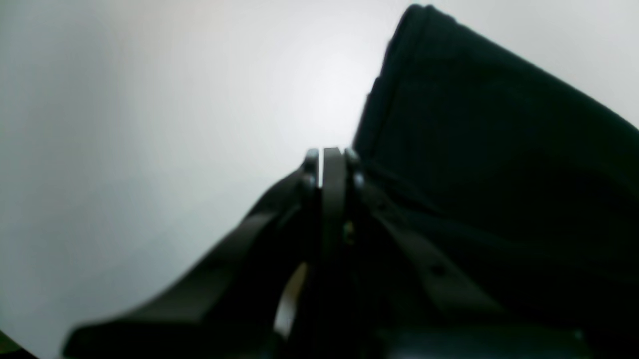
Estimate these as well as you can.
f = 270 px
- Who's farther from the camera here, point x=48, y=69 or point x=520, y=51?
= point x=520, y=51
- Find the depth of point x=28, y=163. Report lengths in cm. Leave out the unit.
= 12.7
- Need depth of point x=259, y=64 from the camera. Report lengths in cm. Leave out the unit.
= 15.0
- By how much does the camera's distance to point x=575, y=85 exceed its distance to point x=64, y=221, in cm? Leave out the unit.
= 5.1
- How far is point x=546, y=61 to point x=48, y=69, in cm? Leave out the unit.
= 29.2
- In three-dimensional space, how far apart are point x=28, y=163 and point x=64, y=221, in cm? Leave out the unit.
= 3.4
